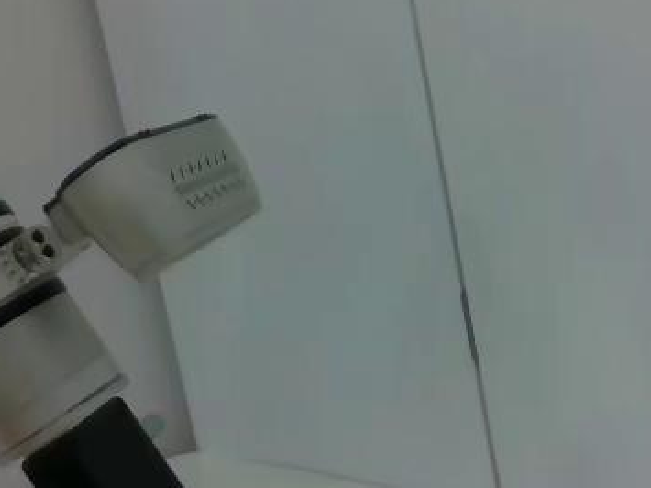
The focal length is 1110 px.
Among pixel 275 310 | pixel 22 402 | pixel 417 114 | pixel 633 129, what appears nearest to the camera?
pixel 22 402

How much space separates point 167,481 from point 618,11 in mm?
342

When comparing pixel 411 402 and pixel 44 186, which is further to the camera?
pixel 44 186

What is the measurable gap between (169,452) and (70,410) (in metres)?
0.674

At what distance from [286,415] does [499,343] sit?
278 millimetres

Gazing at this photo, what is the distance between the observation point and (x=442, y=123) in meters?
0.711

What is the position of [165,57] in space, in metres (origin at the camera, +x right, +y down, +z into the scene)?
(-0.137, -0.159, 0.975)

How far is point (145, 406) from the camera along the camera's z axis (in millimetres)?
1078

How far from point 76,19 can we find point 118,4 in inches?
2.76

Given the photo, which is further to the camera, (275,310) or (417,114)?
(275,310)

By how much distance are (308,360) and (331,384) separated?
0.031 metres

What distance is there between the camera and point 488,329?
2.353ft

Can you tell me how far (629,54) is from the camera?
1.934 ft

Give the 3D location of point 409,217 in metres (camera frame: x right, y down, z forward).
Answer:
(0.058, -0.018, 0.757)

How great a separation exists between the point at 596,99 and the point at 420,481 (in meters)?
0.330

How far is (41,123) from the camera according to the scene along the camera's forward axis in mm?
1048

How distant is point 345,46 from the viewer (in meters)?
0.774

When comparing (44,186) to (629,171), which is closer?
(629,171)

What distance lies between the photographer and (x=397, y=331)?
79.3 cm

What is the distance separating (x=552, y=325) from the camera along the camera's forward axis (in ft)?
2.200

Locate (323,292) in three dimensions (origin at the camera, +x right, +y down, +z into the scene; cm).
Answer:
(-0.1, 3.7, 85.5)

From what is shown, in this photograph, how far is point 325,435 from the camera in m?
0.895

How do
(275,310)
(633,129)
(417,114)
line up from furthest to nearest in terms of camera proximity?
(275,310)
(417,114)
(633,129)
